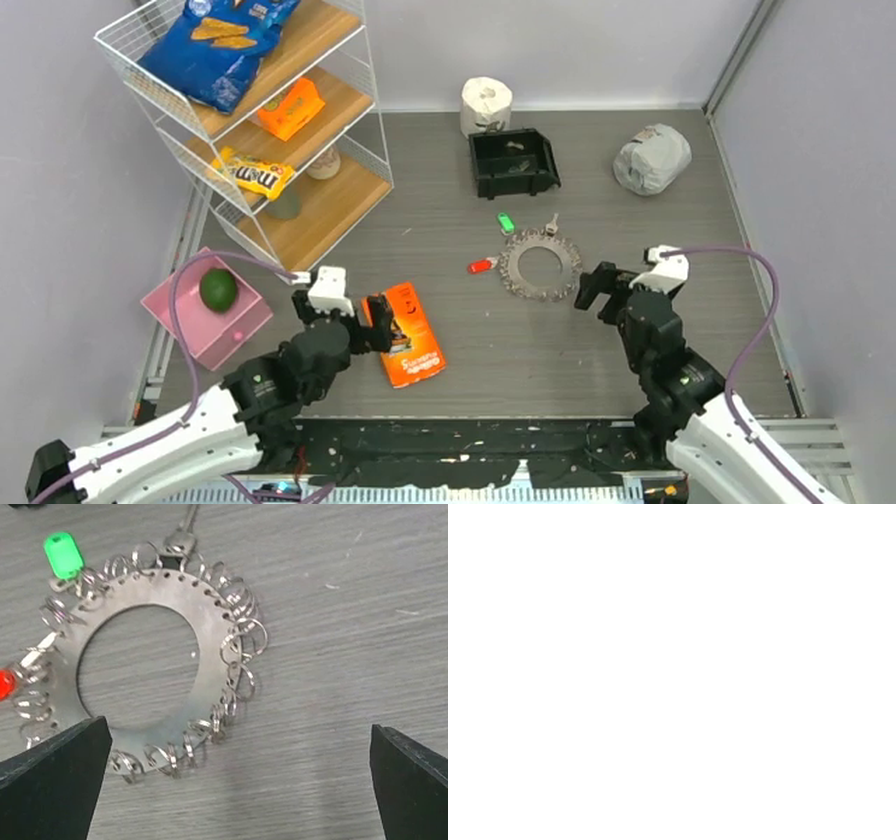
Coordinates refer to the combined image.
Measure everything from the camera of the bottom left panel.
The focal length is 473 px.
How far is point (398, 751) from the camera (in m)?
0.122
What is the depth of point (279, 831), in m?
0.245
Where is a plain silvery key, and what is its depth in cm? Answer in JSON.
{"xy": [180, 544], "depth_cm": 32.7}
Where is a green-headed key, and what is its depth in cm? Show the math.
Location: (64, 554)
Edges: (49, 562), (78, 549)
Size in pixels = sqrt((78 - 49)^2 + (562 - 549)^2) = 32 px
Physical size ≈ 2.4 cm
Distance from the camera = focal length * physical size / size in pixels = 473 * 2.4 / 32 = 35.5 cm
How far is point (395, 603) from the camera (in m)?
0.274
